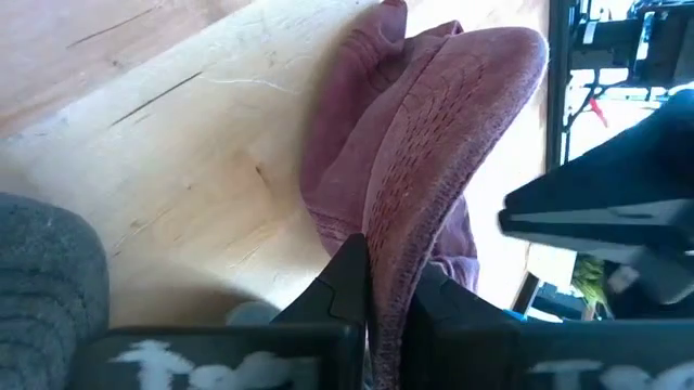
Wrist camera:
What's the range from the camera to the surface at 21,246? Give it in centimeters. 7.9
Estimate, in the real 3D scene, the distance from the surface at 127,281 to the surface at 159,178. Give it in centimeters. 3.9
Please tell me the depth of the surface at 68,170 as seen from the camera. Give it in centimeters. 10.7
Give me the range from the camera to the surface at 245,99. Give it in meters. 0.147
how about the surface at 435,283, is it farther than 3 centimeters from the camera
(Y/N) Y
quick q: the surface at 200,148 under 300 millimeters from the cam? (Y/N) Y
